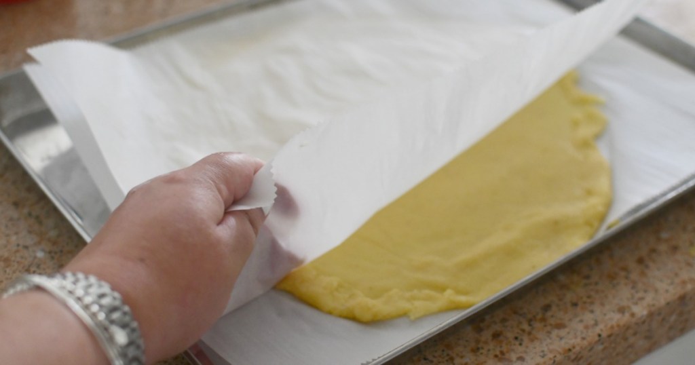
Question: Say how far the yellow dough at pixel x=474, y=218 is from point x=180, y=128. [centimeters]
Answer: About 24 cm.

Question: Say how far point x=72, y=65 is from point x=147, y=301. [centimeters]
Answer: About 31 cm.

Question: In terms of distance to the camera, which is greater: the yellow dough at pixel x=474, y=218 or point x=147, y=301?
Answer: The yellow dough at pixel x=474, y=218.

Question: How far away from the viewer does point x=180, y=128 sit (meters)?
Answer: About 0.84 m.

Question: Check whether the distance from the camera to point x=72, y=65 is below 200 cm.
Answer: Yes.

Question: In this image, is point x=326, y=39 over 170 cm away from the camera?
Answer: No.

